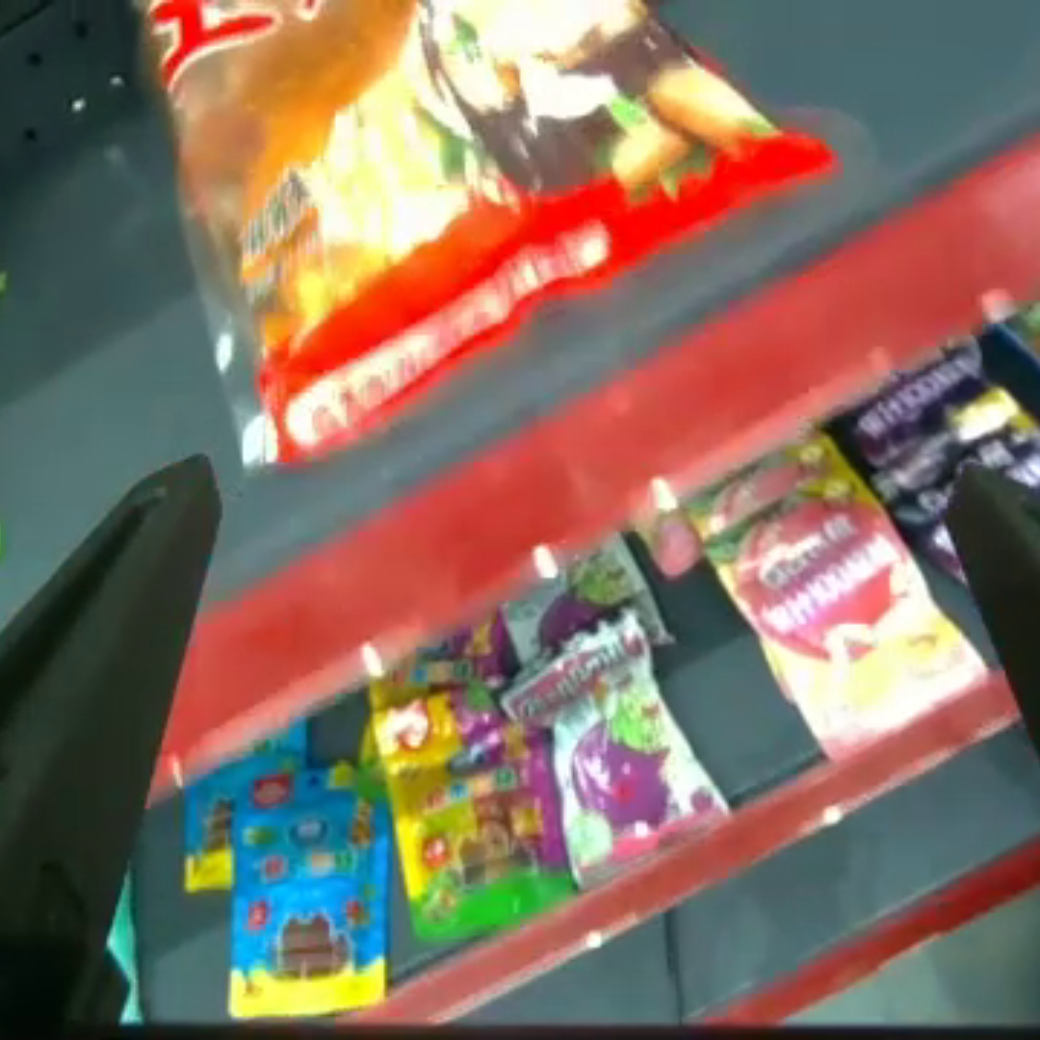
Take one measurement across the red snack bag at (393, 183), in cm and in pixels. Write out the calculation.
Real span ≈ 15.6 cm
Endpoints: (204, 234), (737, 93)
Apparent span = √((737 − 204)² + (234 − 93)²) = 551 px
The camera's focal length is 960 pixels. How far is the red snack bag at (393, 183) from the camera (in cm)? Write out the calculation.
Depth = focal length × real span ÷ apparent span = 960 × 15.6 ÷ 551 = 27.2 cm
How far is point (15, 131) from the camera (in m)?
0.422
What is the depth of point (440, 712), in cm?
67.5
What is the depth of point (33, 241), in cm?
40.7
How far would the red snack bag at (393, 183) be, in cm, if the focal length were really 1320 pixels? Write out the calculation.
Depth = focal length × real span ÷ apparent span = 1320 × 15.6 ÷ 551 = 37.4 cm
